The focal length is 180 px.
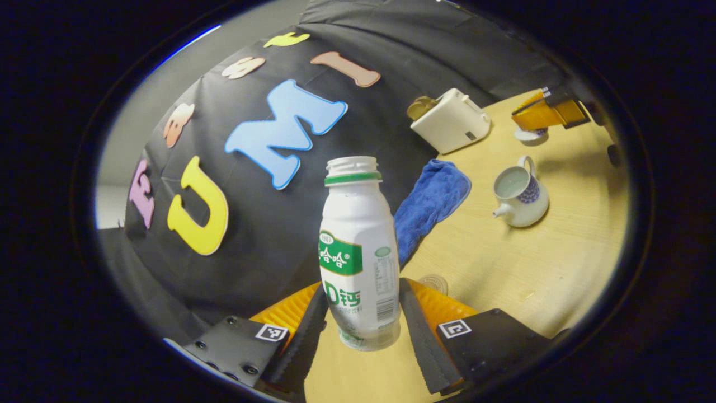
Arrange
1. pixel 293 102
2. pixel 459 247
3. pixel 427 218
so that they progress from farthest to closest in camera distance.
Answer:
pixel 293 102, pixel 427 218, pixel 459 247

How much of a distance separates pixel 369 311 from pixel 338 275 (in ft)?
0.115

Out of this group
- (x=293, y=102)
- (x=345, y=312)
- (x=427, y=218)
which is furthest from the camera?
(x=293, y=102)

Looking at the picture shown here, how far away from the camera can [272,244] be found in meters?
0.534

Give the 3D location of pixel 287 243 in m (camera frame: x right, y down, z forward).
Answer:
(-0.242, 0.143, 0.547)

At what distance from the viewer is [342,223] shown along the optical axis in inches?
3.75

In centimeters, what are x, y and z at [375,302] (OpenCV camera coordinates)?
(0.8, 6.7, 9.6)

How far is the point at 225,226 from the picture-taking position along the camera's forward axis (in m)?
0.488

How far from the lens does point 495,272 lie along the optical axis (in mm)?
194

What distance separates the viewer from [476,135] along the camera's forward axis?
424mm

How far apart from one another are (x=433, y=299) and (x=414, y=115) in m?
0.612

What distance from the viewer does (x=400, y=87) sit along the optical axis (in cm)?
64.0

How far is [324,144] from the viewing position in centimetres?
57.3

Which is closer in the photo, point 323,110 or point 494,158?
point 494,158

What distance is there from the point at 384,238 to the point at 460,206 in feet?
1.156

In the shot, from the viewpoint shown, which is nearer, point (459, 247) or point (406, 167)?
point (459, 247)

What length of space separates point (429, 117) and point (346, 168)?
1.716ft

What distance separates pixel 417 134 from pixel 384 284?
701 mm

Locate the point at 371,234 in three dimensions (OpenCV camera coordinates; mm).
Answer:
(5, 17, 94)

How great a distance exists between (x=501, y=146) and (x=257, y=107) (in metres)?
0.823

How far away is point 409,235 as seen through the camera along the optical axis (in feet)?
1.365

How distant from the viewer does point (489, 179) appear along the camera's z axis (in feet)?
1.075

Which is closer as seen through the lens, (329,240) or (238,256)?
(329,240)
